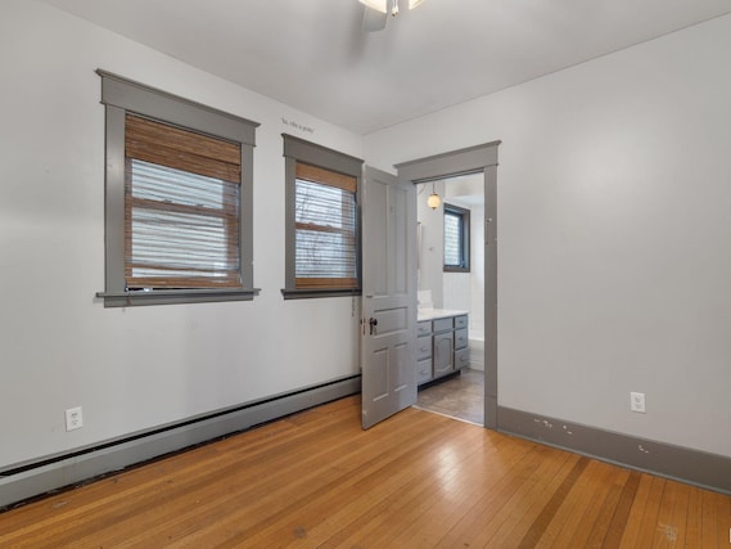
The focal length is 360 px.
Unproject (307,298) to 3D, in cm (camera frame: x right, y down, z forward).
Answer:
(-56, 24, 355)

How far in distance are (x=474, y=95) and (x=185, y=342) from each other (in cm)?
313

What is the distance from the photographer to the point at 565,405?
265 cm

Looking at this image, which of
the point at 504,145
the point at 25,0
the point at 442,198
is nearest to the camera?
the point at 25,0

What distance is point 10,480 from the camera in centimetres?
207

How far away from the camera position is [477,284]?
5.92 meters

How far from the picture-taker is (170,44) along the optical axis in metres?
2.54

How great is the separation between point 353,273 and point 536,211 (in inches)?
78.2

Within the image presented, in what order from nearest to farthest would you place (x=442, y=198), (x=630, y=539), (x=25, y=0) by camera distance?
(x=630, y=539)
(x=25, y=0)
(x=442, y=198)

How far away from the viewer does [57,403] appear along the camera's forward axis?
223 centimetres

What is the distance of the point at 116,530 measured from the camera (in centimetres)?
188

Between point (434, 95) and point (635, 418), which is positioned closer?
point (635, 418)

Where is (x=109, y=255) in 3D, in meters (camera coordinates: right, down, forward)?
(-1.66, -0.13, 2.40)

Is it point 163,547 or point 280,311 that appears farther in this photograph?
point 280,311

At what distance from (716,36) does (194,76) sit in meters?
3.55

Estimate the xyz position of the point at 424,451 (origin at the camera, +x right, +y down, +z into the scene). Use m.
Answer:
(0.45, 1.32, 2.65)

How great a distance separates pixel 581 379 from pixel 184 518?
270 cm

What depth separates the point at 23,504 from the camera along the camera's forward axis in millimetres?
2095

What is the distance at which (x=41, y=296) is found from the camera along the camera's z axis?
2.19m

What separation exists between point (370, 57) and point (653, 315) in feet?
8.74

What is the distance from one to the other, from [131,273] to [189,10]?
1698 mm

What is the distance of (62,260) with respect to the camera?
2.26 metres

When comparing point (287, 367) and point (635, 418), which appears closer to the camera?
point (635, 418)
